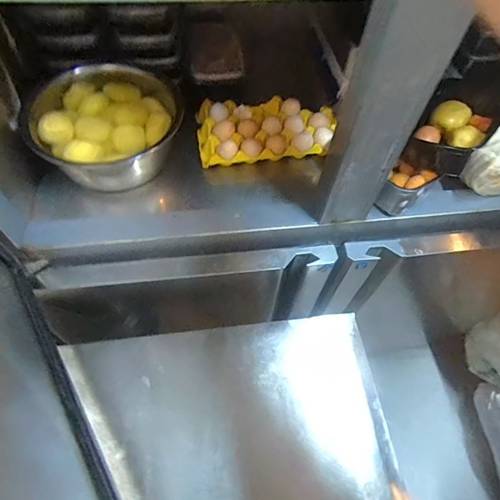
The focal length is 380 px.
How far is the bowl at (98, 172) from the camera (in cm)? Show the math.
Opposite edges: (19, 122), (183, 122)
Real size ~ 30.4 cm
Apparent size = 183 - 19 = 164 px
Depth = focal length * real size / apparent size = 380 * 30.4 / 164 = 70.4 cm
